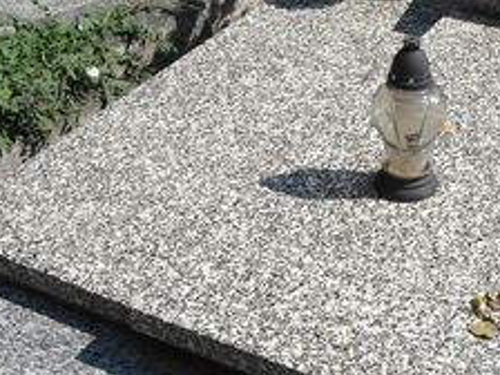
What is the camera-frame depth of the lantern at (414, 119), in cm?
167.6
